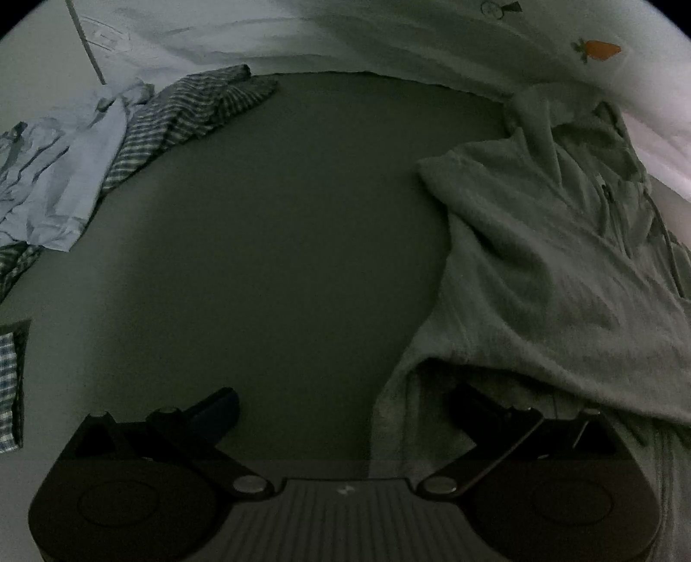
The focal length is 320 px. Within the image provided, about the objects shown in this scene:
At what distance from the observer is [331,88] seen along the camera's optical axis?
12.87 inches

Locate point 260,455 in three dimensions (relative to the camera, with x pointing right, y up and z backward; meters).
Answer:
(-0.039, -0.066, -0.135)

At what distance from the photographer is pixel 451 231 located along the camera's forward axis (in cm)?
18.7

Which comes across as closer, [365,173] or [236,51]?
[365,173]

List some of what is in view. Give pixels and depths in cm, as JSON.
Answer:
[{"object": "sweater", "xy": [553, 260], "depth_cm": 15.3}]

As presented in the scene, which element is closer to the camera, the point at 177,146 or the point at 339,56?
the point at 177,146

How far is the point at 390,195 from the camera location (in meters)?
0.220

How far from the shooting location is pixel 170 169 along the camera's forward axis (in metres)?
0.248

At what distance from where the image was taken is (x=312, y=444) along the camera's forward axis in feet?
0.453

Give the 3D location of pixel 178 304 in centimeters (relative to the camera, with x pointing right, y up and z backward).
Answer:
(-9.9, 0.5, -17.5)

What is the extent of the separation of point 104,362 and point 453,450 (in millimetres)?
199

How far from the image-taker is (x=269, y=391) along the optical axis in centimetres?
15.1

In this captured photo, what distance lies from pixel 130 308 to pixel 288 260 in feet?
0.358

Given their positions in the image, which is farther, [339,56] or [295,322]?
[339,56]

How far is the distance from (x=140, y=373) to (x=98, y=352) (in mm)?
41

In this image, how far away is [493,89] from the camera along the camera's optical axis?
319mm

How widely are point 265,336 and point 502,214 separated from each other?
159 millimetres

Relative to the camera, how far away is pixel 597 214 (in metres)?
0.198
